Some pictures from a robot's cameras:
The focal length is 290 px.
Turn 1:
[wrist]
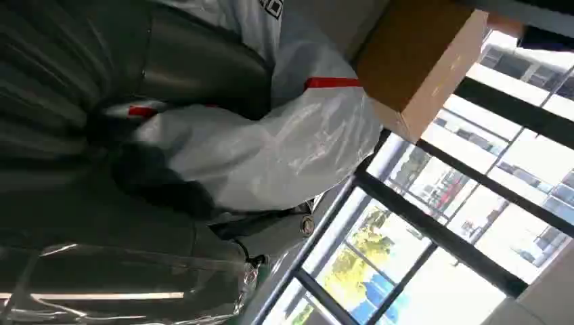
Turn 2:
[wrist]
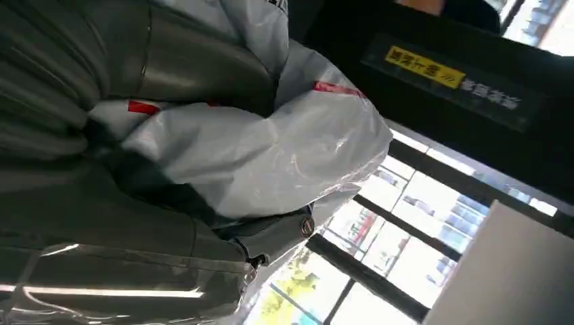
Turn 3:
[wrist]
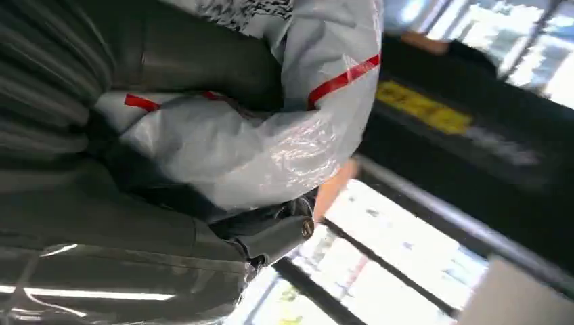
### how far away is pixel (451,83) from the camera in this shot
Along the camera's viewing axis, pixel (451,83) is 31.3 cm out.

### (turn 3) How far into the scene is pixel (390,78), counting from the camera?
The scene depth at pixel (390,78) is 33.8 cm.

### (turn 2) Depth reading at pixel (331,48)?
The z-distance from the camera to pixel (331,48) is 41.4 cm.

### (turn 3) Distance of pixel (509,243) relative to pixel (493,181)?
The Euclidean distance from pixel (493,181) to pixel (509,243) measures 5.6 cm.

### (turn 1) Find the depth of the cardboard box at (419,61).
The cardboard box at (419,61) is at a depth of 41.3 cm.

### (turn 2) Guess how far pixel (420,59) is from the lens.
Pixel (420,59) appears at a camera distance of 36.9 cm.

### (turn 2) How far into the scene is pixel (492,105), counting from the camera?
Pixel (492,105) has a depth from the camera of 33.2 cm.

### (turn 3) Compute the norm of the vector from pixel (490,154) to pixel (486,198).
The actual distance between pixel (490,154) and pixel (486,198) is close to 4.4 cm.

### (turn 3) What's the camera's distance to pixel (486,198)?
The distance between the camera and pixel (486,198) comes out to 27.2 cm.

